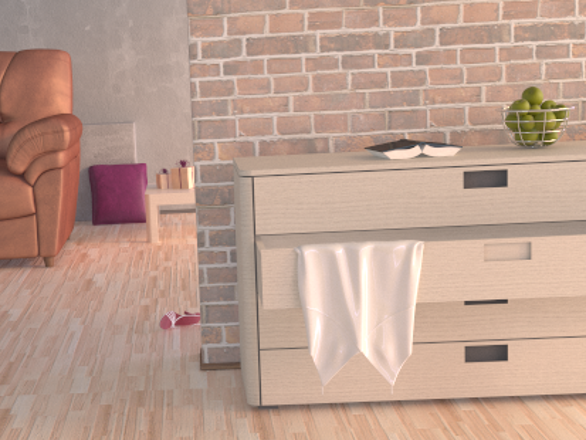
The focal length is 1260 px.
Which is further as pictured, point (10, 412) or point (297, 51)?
point (297, 51)

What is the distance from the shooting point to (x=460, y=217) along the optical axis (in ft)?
10.3

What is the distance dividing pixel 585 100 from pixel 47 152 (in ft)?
8.44

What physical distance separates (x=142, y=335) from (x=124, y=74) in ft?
10.7

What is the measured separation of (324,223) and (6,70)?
3.37 meters

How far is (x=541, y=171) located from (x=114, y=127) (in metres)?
4.13

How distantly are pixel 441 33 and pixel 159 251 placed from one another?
256cm

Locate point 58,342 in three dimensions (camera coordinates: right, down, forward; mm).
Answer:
(-753, 396, 3997)

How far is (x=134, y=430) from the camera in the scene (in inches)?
119

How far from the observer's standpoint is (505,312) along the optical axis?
3184 millimetres

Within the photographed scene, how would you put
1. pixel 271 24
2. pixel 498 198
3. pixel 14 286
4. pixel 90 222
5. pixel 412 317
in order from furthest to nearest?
pixel 90 222, pixel 14 286, pixel 271 24, pixel 498 198, pixel 412 317

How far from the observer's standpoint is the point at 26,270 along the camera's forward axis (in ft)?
17.7

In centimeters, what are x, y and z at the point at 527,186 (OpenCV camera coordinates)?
(56, -8, 315)

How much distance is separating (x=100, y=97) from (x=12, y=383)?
149 inches

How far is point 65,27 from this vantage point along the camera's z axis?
276 inches

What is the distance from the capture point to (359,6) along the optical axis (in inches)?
138

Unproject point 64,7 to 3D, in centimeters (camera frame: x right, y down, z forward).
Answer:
(-128, -119, 700)

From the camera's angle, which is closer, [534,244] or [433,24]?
[534,244]

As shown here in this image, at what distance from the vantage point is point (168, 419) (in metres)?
3.12

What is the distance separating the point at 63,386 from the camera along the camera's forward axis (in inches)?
136

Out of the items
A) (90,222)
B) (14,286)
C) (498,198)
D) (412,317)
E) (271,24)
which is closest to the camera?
(412,317)

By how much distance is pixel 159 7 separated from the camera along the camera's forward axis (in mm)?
7050
